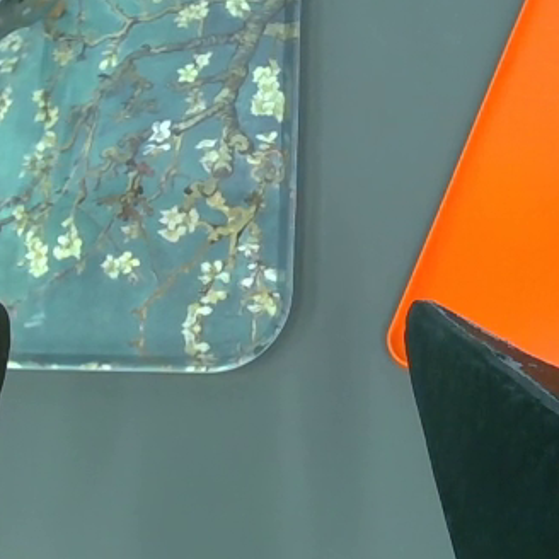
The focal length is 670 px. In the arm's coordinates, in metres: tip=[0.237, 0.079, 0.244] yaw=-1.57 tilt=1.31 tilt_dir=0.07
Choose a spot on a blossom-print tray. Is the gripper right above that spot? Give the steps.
Blossom-print tray: at (103, 184)
Spot straight below the gripper: (319, 440)
Gap right in the image ≈ -0.132 m
Gap up in the image ≈ 0.164 m
Image right, in the arm's axes = (cos(yaw), sin(yaw)) = (cos(-1.57), sin(-1.57)) = (0.001, -1.000)
Image up, in the arm's axes = (-sin(yaw), cos(yaw)) = (1.000, 0.001)
Move = gap right × image right + gap up × image up = -0.132 × (0.001, -1.000) + 0.164 × (1.000, 0.001) = (0.164, 0.132) m
Goal = tip + move = (0.237, 0.079) + (0.164, 0.132) = (0.401, 0.211) m
Distance to move = √(0.164² + 0.132²) = 0.211 m
Lined up (within 0.02 m)? 0.211 ≥ 0.02, so no
